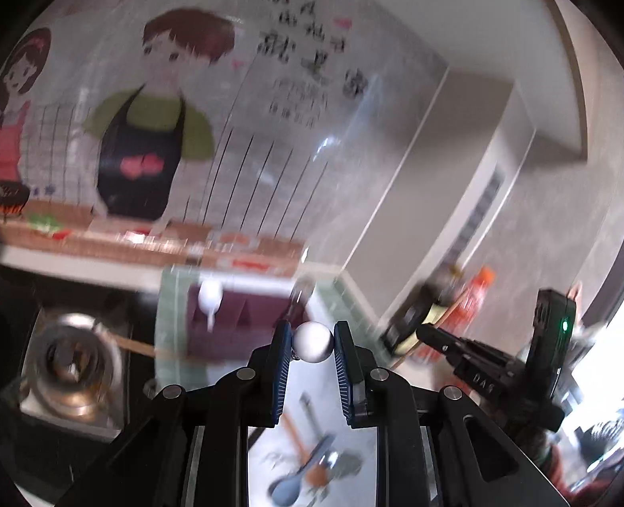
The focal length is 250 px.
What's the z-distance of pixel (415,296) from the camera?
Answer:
50.6 centimetres
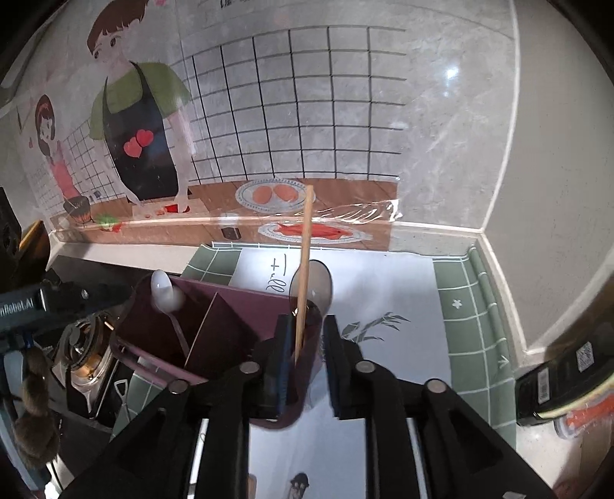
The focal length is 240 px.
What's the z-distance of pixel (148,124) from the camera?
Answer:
25.5 centimetres
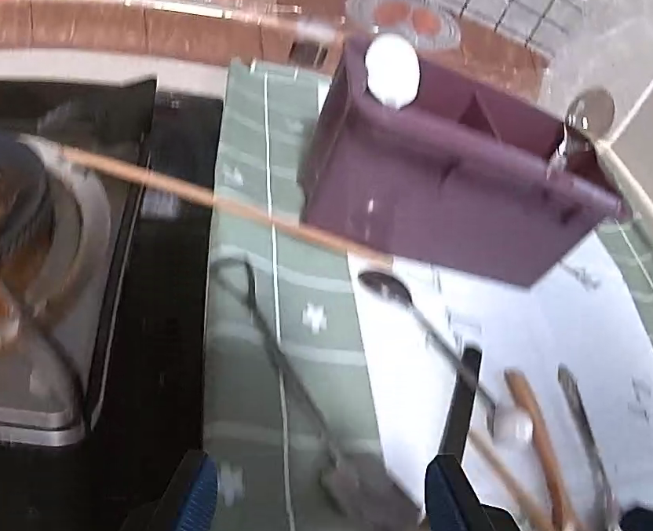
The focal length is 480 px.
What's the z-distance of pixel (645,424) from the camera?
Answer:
29.3 centimetres
